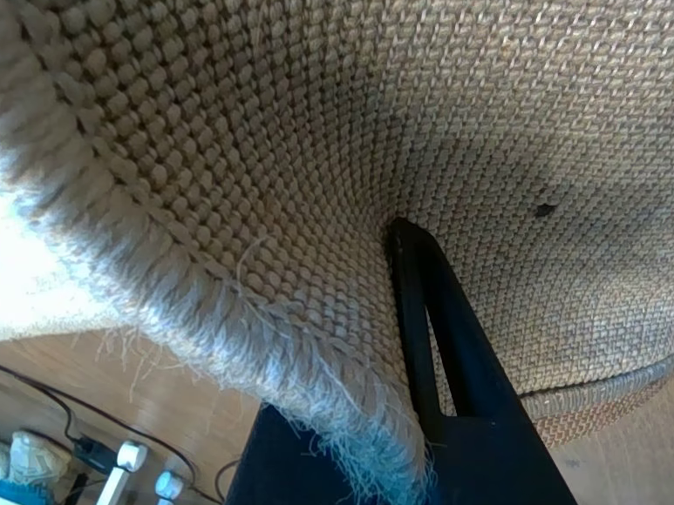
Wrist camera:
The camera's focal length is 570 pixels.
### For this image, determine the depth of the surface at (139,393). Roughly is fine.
85 cm.

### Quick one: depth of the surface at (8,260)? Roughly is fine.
53 cm.

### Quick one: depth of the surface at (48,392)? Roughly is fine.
99 cm.

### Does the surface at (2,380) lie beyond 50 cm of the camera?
Yes.

